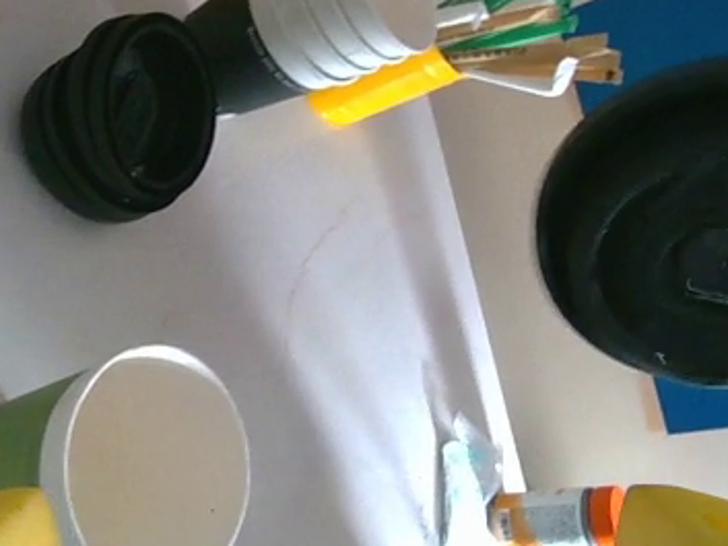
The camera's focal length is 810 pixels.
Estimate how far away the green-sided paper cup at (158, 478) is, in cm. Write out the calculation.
Physical span ~ 10.1 cm
Endpoints: (5, 404), (243, 519)
Span in pixels = sqrt((243 - 5)**2 + (519 - 404)**2) = 264 px
Distance from the camera = focal length * physical span / span in pixels = 810 * 10.1 / 264 = 31.0 cm
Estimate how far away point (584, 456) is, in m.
0.797
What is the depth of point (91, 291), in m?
0.419
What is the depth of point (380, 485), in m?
0.582
